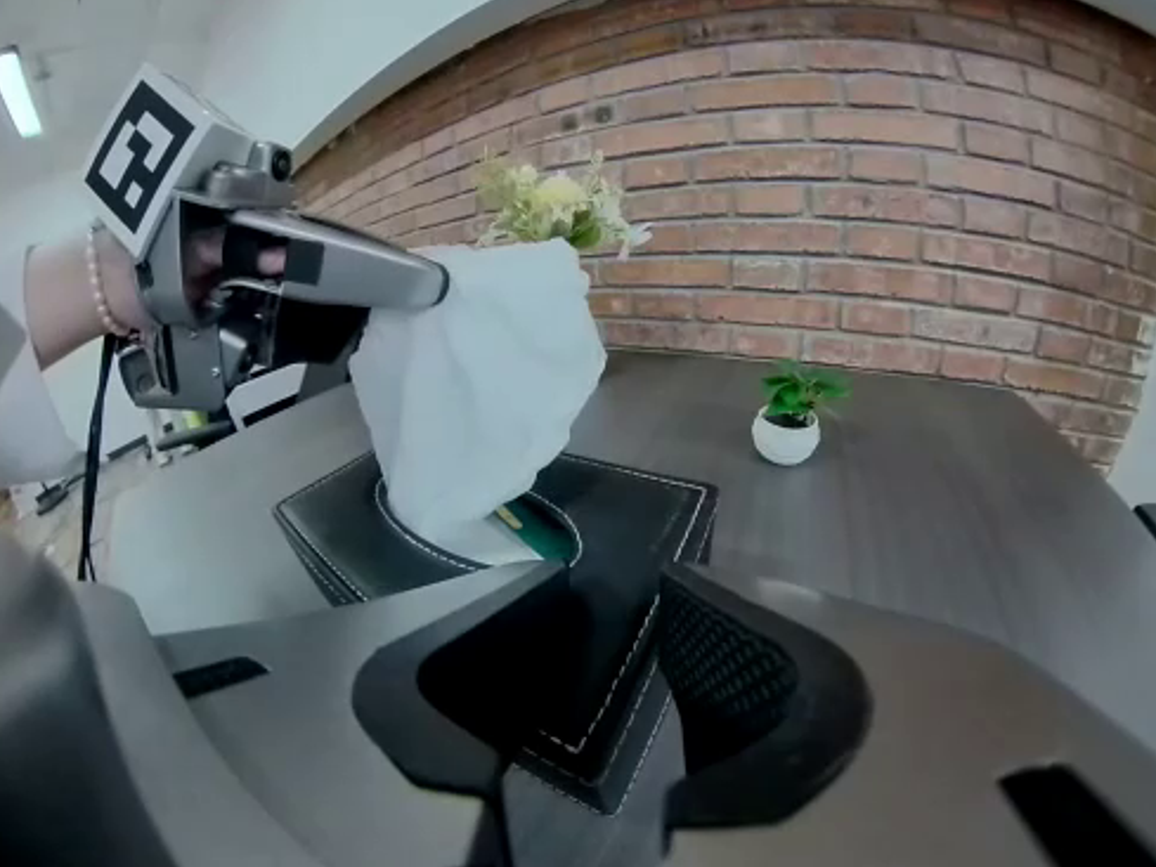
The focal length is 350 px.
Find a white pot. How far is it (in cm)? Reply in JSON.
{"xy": [786, 447], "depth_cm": 30.1}
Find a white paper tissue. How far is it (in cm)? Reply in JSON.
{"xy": [471, 388], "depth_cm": 16.6}
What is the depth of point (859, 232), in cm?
45.5
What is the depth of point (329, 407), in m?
0.505
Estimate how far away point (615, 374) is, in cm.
56.8
